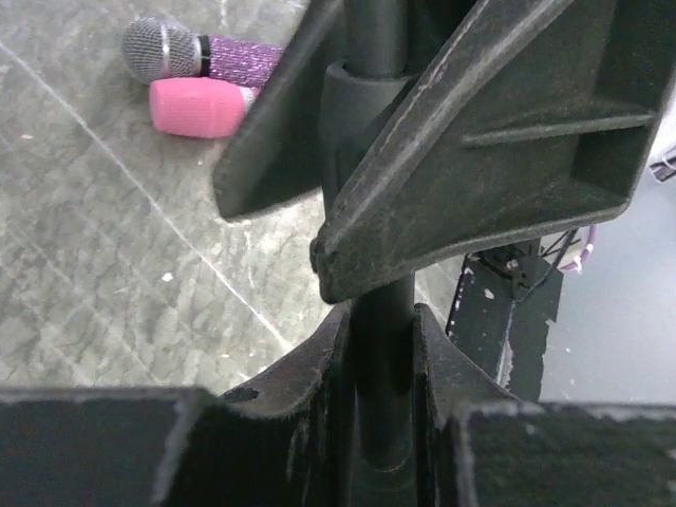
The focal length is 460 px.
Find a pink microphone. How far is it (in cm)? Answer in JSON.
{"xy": [199, 105], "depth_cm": 33.2}
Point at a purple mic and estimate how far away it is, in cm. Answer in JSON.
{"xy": [164, 52], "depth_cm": 32.8}
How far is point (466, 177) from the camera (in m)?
0.086
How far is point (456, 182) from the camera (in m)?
0.084
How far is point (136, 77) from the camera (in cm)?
33.9
